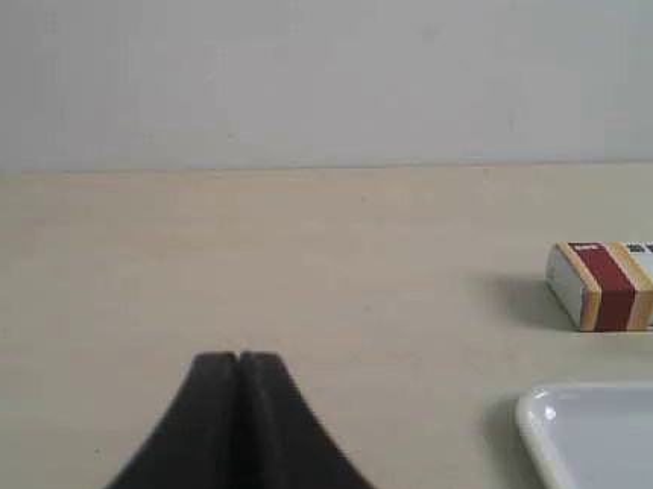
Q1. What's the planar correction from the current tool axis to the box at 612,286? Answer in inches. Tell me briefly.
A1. It's 8.9 inches right and 5.2 inches down.

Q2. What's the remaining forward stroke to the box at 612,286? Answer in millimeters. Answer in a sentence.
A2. Measured along the approach axis, the fingertips are short of the box at 612,286 by 310 millimeters.

